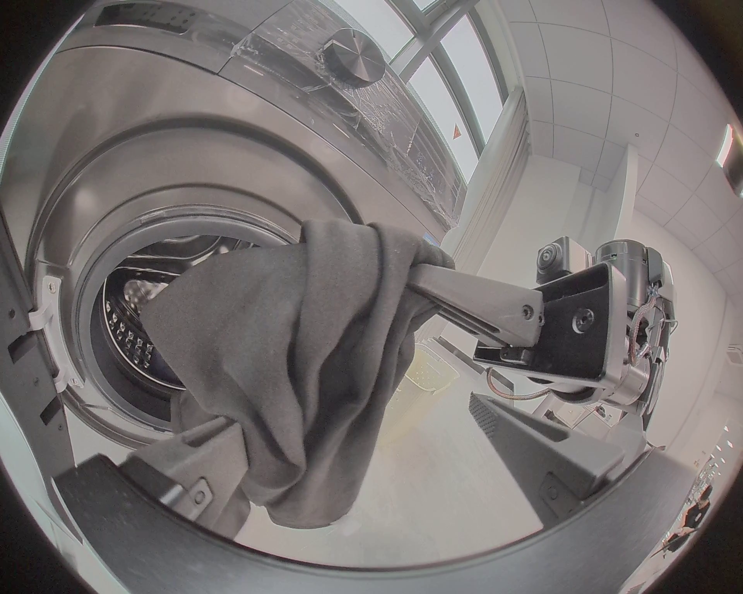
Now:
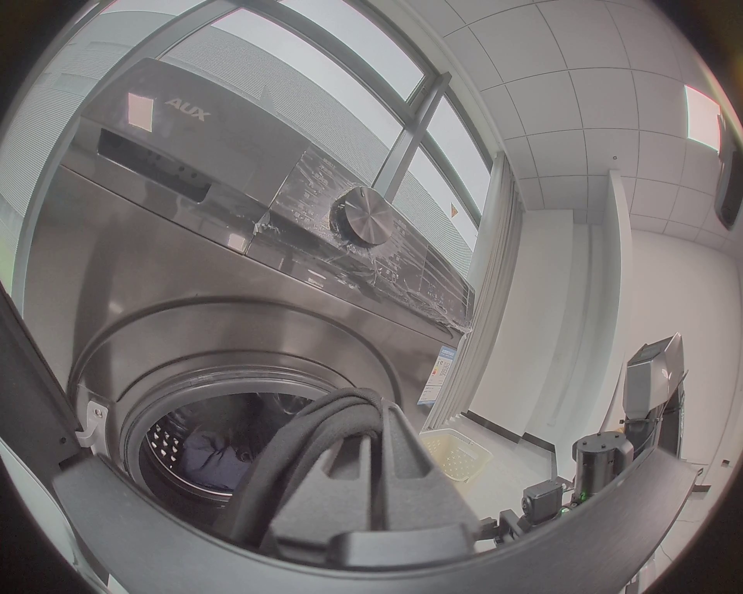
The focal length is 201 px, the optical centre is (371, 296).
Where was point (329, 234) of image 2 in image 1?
[311, 63]
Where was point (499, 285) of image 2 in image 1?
[489, 219]
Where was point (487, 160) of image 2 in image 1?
[502, 91]
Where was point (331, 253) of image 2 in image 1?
[312, 83]
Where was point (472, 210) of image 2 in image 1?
[476, 136]
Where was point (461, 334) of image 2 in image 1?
[447, 227]
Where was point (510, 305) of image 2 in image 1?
[497, 243]
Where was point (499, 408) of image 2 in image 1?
[469, 339]
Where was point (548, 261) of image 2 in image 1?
[544, 209]
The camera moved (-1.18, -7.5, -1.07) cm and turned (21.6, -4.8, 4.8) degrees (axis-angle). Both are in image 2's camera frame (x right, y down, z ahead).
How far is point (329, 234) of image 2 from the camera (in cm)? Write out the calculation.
Match in image 1: (311, 63)
Lens distortion: too large to triangulate
Depth by eye ≈ 16.7 cm
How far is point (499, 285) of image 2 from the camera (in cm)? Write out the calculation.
Match in image 1: (489, 219)
Lens distortion: too large to triangulate
Depth by eye ≈ 191.8 cm
